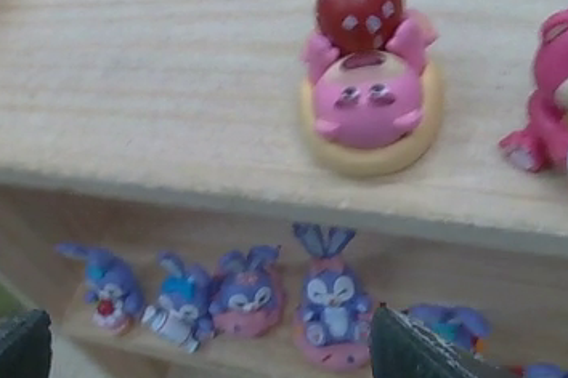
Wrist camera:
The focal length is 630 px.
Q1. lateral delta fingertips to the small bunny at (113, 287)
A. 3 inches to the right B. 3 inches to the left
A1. B.

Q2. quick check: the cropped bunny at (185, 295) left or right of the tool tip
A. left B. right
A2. A.

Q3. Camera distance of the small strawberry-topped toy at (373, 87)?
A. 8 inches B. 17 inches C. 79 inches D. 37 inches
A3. A.

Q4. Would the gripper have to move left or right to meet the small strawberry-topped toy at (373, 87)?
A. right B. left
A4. A.

